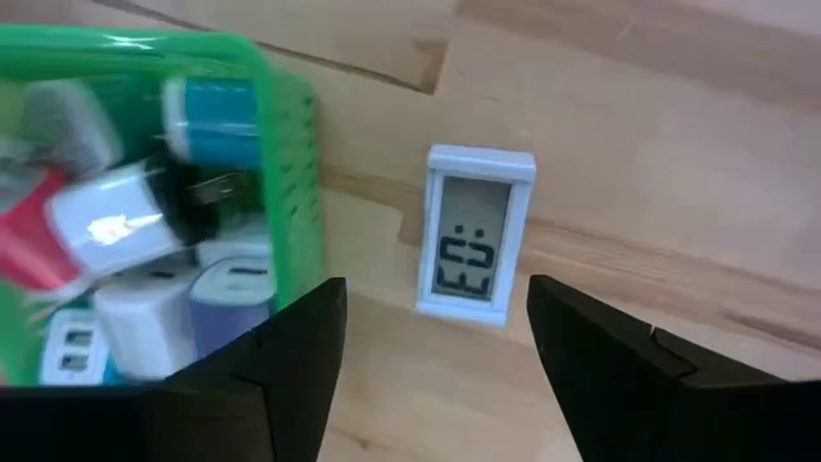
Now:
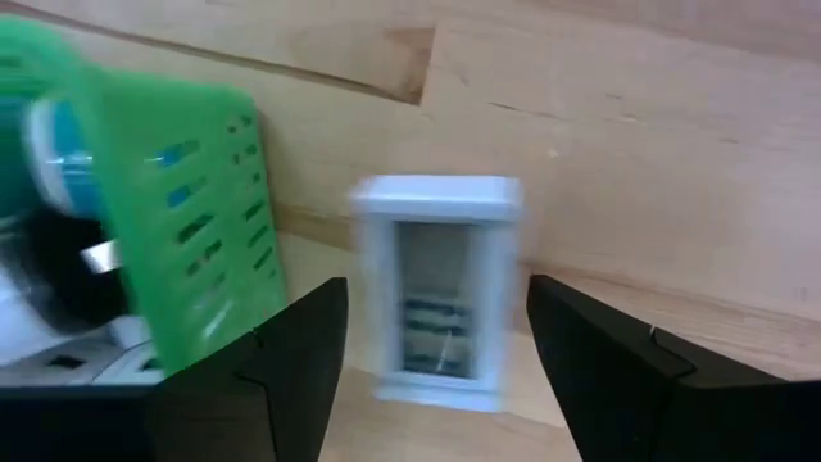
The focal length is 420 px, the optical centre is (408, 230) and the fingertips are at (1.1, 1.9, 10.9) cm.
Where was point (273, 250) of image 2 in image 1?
[320, 198]
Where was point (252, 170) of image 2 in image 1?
[308, 137]
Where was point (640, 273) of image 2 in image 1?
[585, 223]
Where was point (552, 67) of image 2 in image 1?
[524, 73]
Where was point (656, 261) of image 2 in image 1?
[596, 213]
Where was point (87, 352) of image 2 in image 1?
[177, 269]
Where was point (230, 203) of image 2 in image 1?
[298, 160]
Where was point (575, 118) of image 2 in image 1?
[538, 108]
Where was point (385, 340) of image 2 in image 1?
[427, 267]
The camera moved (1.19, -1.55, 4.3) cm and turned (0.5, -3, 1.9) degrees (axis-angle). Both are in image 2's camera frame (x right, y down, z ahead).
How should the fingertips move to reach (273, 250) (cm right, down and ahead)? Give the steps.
Match in image 1: (320, 198)
Lens distortion: small
With the camera's turn undone = (320, 198) rotated by (-0.5, 3, -1.9) degrees = (342, 205)
Shift in x = 342 - 273 = 69 px
Pixels from centre = 342 - 408 = -66 px
Depth = (focal length × move right - pixels from centre × move ahead) / shift = (420 × 1.19 - (-66) × 4.3) / 69 = (499.8 - (-283.8)) / 69 = 783.6 / 69 = 11.4 cm
Right of the camera = (x - centre x) × depth / focal length = (273 - 408) × 11.4 / 420 = -3.7 cm
Down from the camera = (y - centre y) × depth / focal length = (250 - 230) × 11.4 / 420 = 0.5 cm
Offset = (right, down, depth) - fingertips = (-3.7, 0.5, 11.4) - (1.1, 1.9, 10.9) = (-4.8, -1.4, 0.5) cm
Would closing now pinch that exact spot? maybe
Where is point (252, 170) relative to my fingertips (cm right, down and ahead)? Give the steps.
Match in image 1: (308, 137)
Lens distortion: small
With the camera's turn undone = (308, 137) rotated by (-0.5, 3, -1.9) degrees = (328, 145)
Shift in x = 328 - 252 = 76 px
Pixels from centre = 328 - 408 = -80 px
Depth = (focal length × move right - pixels from centre × move ahead) / shift = (420 × 1.19 - (-80) × 4.3) / 76 = (499.8 - (-344)) / 76 = 843.8 / 76 = 11.1 cm
Right of the camera = (x - centre x) × depth / focal length = (252 - 408) × 11.1 / 420 = -4.1 cm
Down from the camera = (y - centre y) × depth / focal length = (170 - 230) × 11.1 / 420 = -1.6 cm
Offset = (right, down, depth) - fingertips = (-4.1, -1.6, 11.1) - (1.1, 1.9, 10.9) = (-5.2, -3.5, 0.2) cm
Would closing now pinch that exact spot? no
